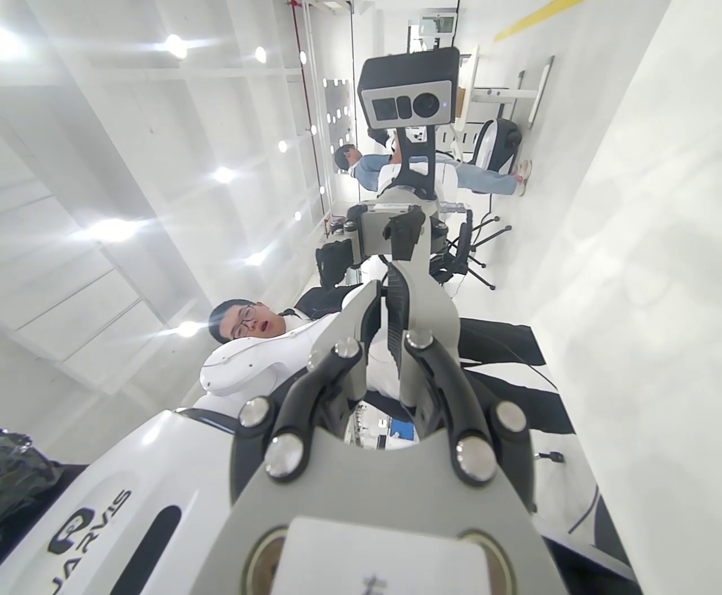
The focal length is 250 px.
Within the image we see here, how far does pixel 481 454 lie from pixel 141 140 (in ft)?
13.50

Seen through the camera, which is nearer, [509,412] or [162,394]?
[509,412]

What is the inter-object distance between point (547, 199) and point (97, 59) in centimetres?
425.0

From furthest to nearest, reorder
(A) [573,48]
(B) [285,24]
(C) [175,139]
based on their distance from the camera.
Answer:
1. (B) [285,24]
2. (C) [175,139]
3. (A) [573,48]

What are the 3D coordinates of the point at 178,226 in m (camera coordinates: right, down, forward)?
(-2.591, -0.661, 3.189)

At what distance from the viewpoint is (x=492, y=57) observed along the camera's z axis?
12.416 feet

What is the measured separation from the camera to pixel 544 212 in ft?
6.07

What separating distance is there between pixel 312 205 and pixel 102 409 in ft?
15.29

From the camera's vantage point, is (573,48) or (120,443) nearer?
(120,443)

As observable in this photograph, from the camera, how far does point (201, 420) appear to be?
38.2cm

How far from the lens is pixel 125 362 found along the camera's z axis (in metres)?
2.92

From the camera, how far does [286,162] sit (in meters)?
4.86

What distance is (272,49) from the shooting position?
4.25 metres

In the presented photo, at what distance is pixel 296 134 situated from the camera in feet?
16.43

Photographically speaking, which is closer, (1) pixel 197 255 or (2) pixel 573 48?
(2) pixel 573 48

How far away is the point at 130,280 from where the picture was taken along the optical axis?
289.3 cm

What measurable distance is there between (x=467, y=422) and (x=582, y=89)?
2.28 metres

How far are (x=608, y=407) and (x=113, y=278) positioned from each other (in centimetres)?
404.6

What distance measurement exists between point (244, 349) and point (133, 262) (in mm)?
3551

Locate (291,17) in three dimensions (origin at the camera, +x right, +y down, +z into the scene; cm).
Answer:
(-165.7, -477.5, 459.6)

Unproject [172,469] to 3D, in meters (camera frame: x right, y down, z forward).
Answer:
(-0.256, 0.233, 0.306)

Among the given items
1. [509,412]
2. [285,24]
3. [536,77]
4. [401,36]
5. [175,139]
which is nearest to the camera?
[509,412]

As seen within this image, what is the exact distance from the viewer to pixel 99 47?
2.38 metres
